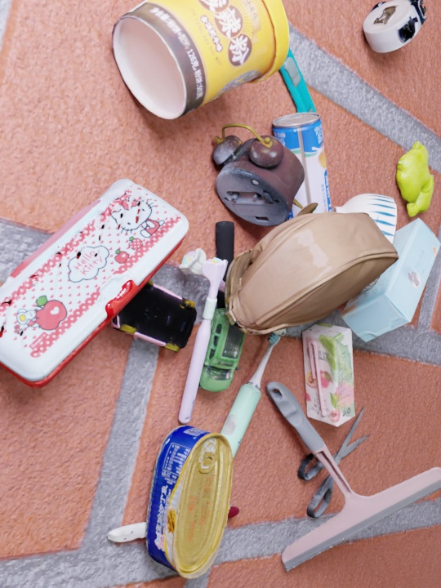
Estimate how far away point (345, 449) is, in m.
1.03
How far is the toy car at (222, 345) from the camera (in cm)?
78.5
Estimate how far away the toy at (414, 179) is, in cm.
104.9
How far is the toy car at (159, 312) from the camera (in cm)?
70.8
